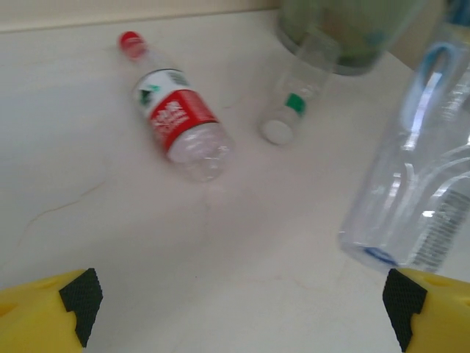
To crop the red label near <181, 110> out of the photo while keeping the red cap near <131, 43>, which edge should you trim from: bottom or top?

bottom

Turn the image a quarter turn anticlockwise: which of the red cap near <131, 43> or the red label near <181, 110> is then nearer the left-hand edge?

the red cap

